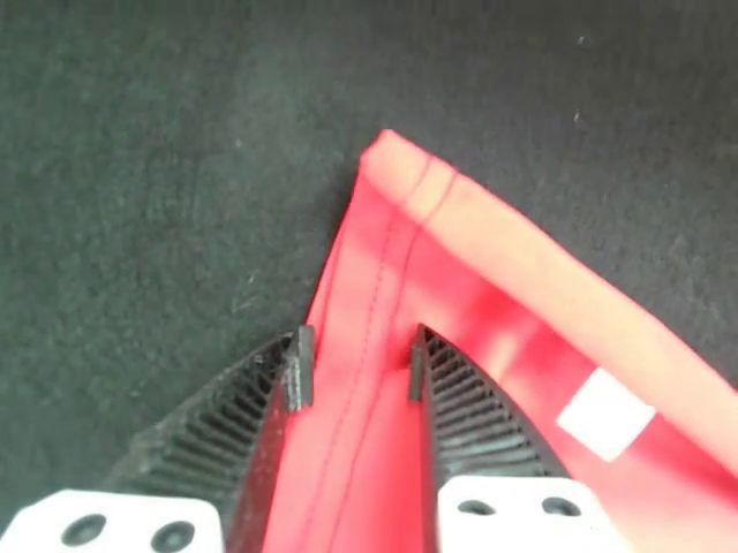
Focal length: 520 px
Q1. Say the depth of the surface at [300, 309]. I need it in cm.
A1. Approx. 15.4 cm.

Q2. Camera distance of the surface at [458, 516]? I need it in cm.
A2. Approx. 7.4 cm.

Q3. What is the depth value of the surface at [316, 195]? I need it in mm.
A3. Approx. 156 mm.

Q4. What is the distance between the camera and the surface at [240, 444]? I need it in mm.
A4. Approx. 90 mm.

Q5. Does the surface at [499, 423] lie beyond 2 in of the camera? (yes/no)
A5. Yes.

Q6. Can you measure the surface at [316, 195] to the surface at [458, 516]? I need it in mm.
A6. Approx. 103 mm.

